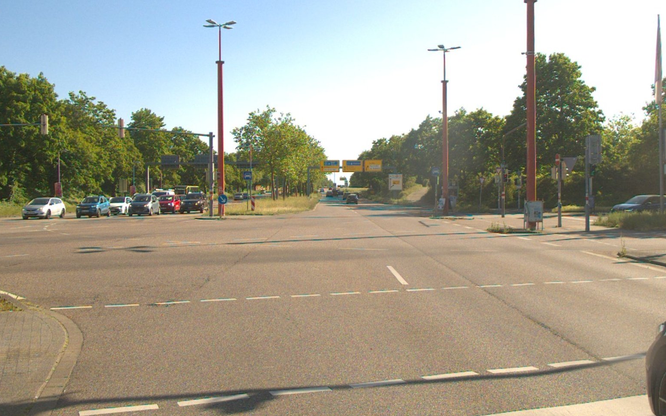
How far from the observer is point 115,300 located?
10.5m

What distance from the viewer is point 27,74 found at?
6512cm

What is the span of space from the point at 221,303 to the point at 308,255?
25.1 feet

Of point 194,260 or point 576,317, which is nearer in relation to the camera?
point 576,317

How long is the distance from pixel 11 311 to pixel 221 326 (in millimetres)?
3146

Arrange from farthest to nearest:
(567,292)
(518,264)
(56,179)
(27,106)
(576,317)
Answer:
(56,179) → (27,106) → (518,264) → (567,292) → (576,317)

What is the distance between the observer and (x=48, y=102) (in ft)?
212

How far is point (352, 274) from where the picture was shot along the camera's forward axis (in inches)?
545

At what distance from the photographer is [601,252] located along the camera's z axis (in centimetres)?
1894

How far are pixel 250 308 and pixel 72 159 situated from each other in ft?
231

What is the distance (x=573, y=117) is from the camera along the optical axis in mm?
68131

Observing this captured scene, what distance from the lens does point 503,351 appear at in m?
7.06

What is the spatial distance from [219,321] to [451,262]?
28.3 feet

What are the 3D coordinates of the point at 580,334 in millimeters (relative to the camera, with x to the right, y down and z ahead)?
(2855, 1386, 8078)

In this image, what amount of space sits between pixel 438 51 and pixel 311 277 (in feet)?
148

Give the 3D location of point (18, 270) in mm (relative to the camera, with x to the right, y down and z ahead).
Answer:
(-6352, 1204, 14021)

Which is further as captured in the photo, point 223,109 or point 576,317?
point 223,109

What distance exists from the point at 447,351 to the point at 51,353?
156 inches

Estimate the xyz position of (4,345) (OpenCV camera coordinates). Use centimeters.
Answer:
(-345, 137, 732)

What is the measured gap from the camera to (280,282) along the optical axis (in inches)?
492

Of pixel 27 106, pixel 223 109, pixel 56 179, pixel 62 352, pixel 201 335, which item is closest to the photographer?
pixel 62 352

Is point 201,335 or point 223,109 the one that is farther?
point 223,109

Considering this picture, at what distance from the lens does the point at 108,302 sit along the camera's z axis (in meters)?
10.2
